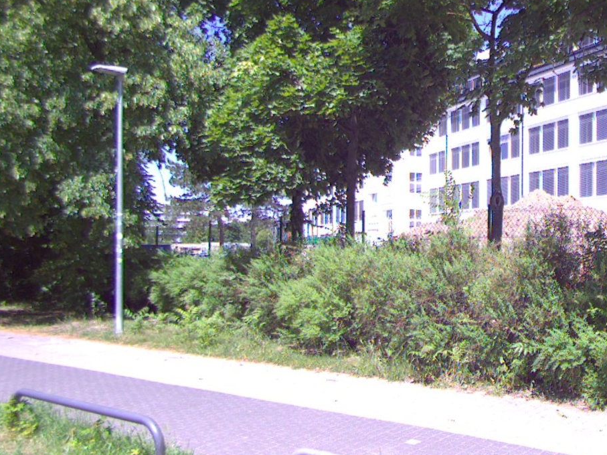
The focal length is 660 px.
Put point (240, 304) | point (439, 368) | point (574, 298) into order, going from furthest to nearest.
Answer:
1. point (240, 304)
2. point (439, 368)
3. point (574, 298)

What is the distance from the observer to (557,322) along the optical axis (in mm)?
6738

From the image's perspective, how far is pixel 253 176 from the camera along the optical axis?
11177 millimetres

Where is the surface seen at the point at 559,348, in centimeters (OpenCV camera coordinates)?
(260, 120, 639)

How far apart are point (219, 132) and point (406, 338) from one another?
5.18 m

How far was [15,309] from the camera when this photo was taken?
16710 mm

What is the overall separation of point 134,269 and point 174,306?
74.9 inches

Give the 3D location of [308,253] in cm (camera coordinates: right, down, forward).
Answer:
(11, 38, 1031)

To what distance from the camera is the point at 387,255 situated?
28.6ft

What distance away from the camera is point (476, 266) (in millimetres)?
8610

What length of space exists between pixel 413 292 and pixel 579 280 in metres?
2.05

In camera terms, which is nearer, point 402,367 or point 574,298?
point 574,298

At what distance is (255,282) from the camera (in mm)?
10727

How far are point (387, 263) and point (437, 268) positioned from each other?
854 millimetres

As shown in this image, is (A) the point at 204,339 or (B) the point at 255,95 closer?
(A) the point at 204,339

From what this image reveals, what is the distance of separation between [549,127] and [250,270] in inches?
1938

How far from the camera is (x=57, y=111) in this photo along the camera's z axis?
1461cm

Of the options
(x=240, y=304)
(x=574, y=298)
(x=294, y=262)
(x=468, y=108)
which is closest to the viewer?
(x=574, y=298)

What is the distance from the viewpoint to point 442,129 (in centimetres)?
7065

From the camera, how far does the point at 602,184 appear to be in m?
48.3

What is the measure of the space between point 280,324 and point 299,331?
93 centimetres

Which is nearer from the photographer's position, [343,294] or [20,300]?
[343,294]

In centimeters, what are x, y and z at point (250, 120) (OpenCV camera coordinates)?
(-81, -168, 1138)
